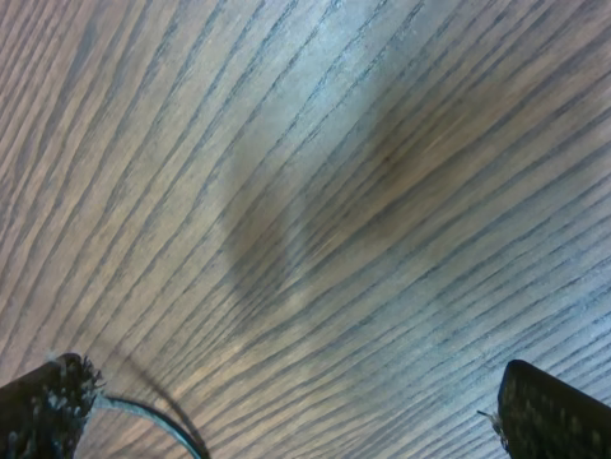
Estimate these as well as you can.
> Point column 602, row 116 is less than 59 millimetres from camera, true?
No
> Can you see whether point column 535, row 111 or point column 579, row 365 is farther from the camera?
Point column 579, row 365
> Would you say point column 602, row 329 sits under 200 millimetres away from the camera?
Yes
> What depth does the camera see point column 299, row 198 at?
152 millimetres
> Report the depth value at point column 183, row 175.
160 millimetres
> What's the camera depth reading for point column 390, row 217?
147 millimetres
